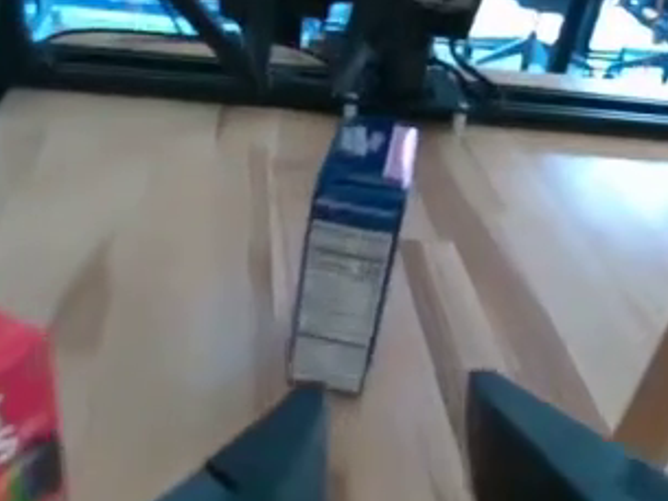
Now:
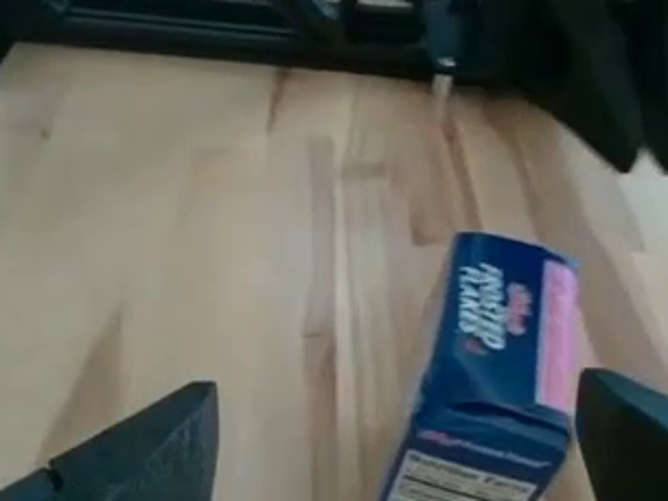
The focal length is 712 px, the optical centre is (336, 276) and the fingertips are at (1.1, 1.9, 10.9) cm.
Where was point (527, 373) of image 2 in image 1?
[381, 164]
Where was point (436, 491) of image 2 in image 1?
[333, 256]
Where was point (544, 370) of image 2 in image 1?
[390, 158]
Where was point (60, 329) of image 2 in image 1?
[60, 254]
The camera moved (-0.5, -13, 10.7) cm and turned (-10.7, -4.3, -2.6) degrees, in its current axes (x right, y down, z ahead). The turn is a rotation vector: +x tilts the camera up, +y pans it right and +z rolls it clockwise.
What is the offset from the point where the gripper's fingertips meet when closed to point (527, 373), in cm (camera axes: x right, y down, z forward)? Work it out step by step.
Match in image 1: (381, 164)
Lens distortion: small
With the camera's turn undone = (381, 164) rotated by (10.7, 4.3, 2.6) degrees = (447, 24)
Parallax in y = 24 - 373 = -349 px
Pixels from centre = 24 - 276 = -252 px
Depth = (focal length * move down - pixels from centre * move ahead) / parallax = (712 * (-13) - (-252) * 10.7) / (-349) = (-9256 - (-2696.4)) / (-349) = -6559.6 / (-349) = 18.8 cm
Right of the camera = (x - centre x) * depth / focal length = (527 - 336) * 18.8 / 712 = 5.0 cm
Down from the camera = (y - centre y) * depth / focal length = (373 - 276) * 18.8 / 712 = 2.6 cm
From the fingertips = (right, down, depth) - fingertips = (5.0, 2.6, 18.8) - (1.1, 1.9, 10.9) = (3.9, 0.7, 7.9) cm
Is that point where the fingertips would close? no
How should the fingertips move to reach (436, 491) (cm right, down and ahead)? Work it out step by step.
Match in image 1: (333, 256)
Lens distortion: small
With the camera's turn undone = (333, 256) rotated by (10.7, 4.3, 2.6) degrees = (391, 122)
Parallax in y = 122 - 491 = -369 px
Pixels from centre = 122 - 276 = -154 px
Depth = (focal length * move down - pixels from centre * move ahead) / parallax = (712 * (-13) - (-154) * 10.7) / (-369) = (-9256 - (-1647.8)) / (-369) = -7608.2 / (-369) = 20.6 cm
Right of the camera = (x - centre x) * depth / focal length = (436 - 336) * 20.6 / 712 = 2.9 cm
Down from the camera = (y - centre y) * depth / focal length = (491 - 276) * 20.6 / 712 = 6.2 cm
From the fingertips = (right, down, depth) - fingertips = (2.9, 6.2, 20.6) - (1.1, 1.9, 10.9) = (1.8, 4.3, 9.7) cm
Is that point where the fingertips would close? no
